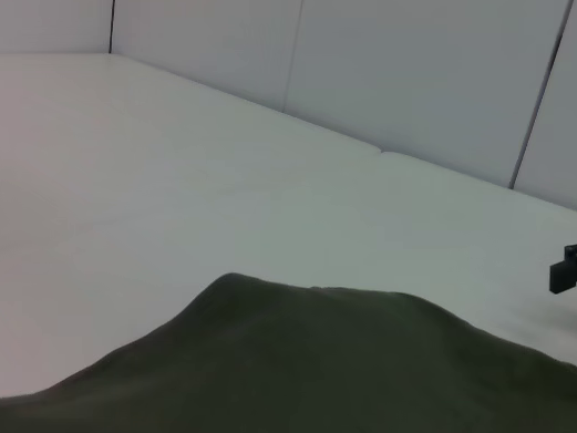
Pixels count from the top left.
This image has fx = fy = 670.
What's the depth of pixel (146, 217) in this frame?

58.3 centimetres

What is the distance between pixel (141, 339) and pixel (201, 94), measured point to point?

69.7 centimetres

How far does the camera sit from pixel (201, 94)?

105.1 centimetres

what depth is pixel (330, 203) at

70.2 centimetres

